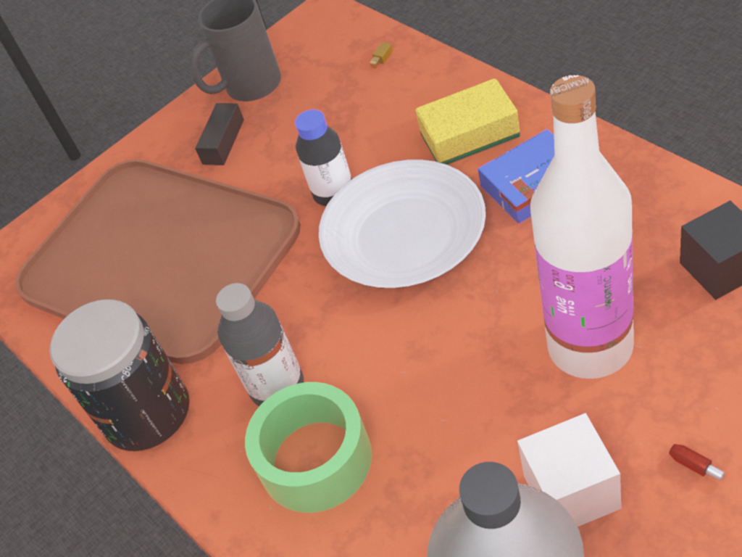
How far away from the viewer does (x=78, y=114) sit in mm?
2600

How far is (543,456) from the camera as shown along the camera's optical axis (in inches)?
32.21

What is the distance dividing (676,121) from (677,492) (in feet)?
4.860

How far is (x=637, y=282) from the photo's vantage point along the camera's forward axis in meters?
0.975

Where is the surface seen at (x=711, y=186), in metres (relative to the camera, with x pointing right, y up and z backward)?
(0.334, 0.090, -1.029)

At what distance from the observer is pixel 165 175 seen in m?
1.194

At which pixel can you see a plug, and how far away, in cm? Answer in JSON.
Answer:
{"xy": [695, 461], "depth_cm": 83.8}

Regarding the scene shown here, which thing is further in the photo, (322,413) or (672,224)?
(672,224)

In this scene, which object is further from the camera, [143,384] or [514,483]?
[143,384]

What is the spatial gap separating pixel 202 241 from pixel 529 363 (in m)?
0.383

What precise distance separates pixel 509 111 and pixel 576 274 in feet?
1.092

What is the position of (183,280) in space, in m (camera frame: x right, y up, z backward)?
(-0.194, -0.002, -1.088)

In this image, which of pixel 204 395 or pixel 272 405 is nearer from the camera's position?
pixel 272 405

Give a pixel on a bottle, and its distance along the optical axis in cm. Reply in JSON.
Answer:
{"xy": [583, 242], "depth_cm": 78.0}

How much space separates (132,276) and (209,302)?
0.102 metres

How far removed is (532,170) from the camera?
3.452 feet

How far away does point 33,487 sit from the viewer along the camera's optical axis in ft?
6.339

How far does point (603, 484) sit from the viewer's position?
801mm

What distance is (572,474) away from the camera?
0.804 metres
